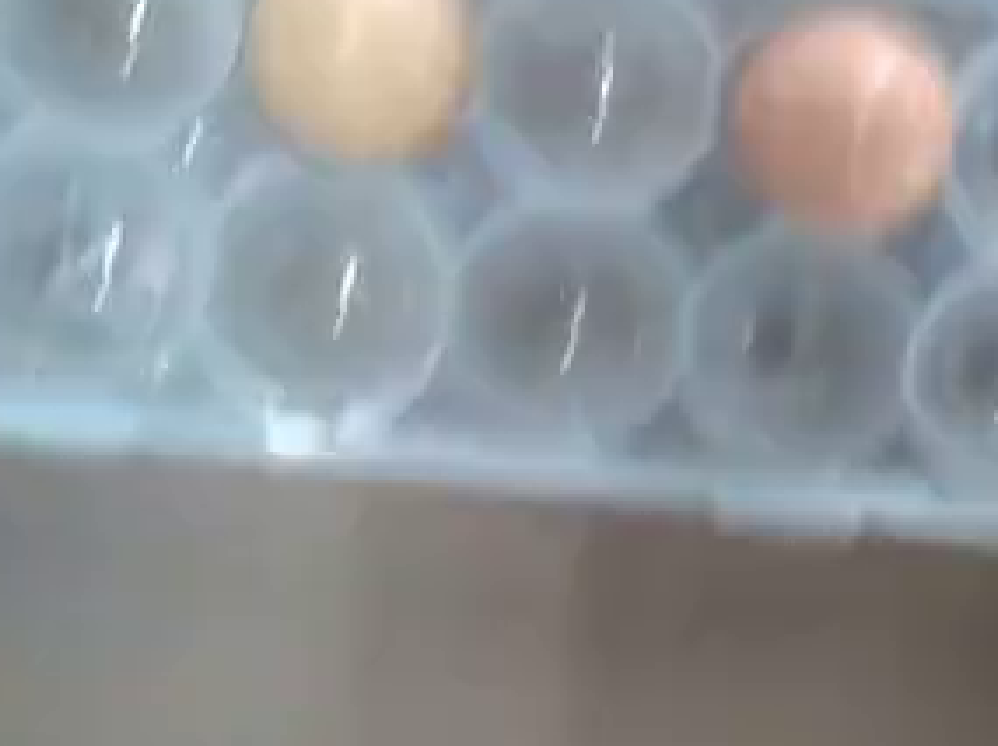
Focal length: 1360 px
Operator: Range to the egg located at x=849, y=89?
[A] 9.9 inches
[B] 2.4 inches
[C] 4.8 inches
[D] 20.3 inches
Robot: A
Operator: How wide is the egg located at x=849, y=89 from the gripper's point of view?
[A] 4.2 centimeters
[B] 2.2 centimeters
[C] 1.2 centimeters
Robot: A
